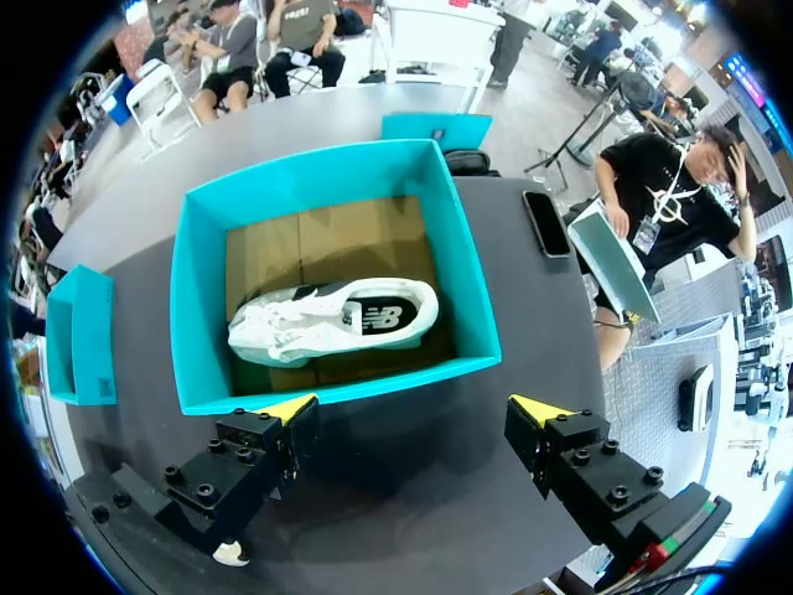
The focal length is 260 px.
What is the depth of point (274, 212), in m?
0.373
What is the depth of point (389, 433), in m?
0.356
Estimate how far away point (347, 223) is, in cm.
40.7
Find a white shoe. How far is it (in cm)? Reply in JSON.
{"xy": [330, 320], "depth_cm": 27.7}
